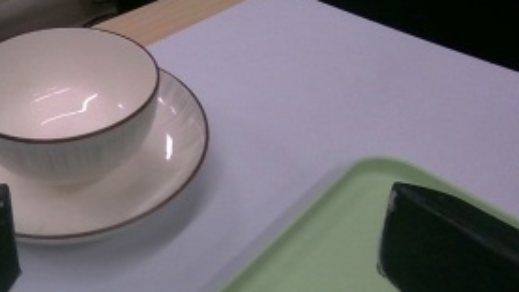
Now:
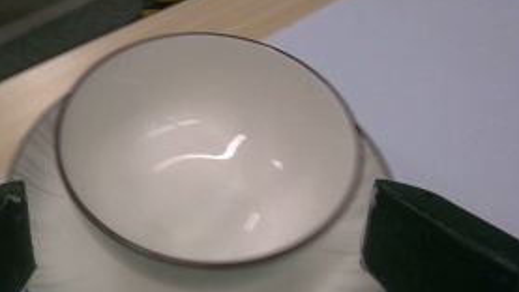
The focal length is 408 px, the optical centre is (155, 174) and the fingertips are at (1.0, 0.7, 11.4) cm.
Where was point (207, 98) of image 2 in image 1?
[74, 72]
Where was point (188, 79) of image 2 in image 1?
[59, 59]
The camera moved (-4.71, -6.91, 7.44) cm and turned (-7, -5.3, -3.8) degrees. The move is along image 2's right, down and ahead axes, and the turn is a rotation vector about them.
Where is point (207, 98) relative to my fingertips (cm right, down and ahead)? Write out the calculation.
Same point in image 1: (74, 72)
Lens distortion: small
Corrected for the turn = (74, 72) rotated by (7, 5.3, 3.8) degrees = (119, 15)
Parallax in x = 119 - 207 = -88 px
Pixels from centre = 119 - 155 = -36 px
Depth = (focal length * move right - pixels from centre * move ahead) / parallax = (408 * (-4.71) - (-36) * 7.44) / (-88) = (-1921.68 - (-267.84)) / (-88) = -1653.84 / (-88) = 18.8 cm
Right of the camera = (x - centre x) * depth / focal length = (207 - 155) * 18.8 / 408 = 2.4 cm
Down from the camera = (y - centre y) * depth / focal length = (98 - 174) * 18.8 / 408 = -3.5 cm
From the fingertips = (right, down, depth) - fingertips = (2.4, -3.5, 18.8) - (1.0, 0.7, 11.4) = (1.4, -4.2, 7.4) cm
Would closing now pinch that exact spot? no
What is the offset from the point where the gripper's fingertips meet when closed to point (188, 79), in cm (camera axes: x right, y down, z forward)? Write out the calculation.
Same point in image 1: (59, 59)
Lens distortion: small
Corrected for the turn = (59, 59) rotated by (7, 5.3, 3.8) degrees = (104, 0)
Parallax in x = 104 - 188 = -84 px
Pixels from centre = 104 - 155 = -51 px
Depth = (focal length * move right - pixels from centre * move ahead) / parallax = (408 * (-4.71) - (-51) * 7.44) / (-84) = (-1921.68 - (-379.44)) / (-84) = -1542.24 / (-84) = 18.4 cm
Right of the camera = (x - centre x) * depth / focal length = (188 - 155) * 18.4 / 408 = 1.5 cm
Down from the camera = (y - centre y) * depth / focal length = (79 - 174) * 18.4 / 408 = -4.3 cm
From the fingertips = (right, down, depth) - fingertips = (1.5, -4.3, 18.4) - (1.0, 0.7, 11.4) = (0.5, -5.0, 7.0) cm
Would closing now pinch that exact spot? no
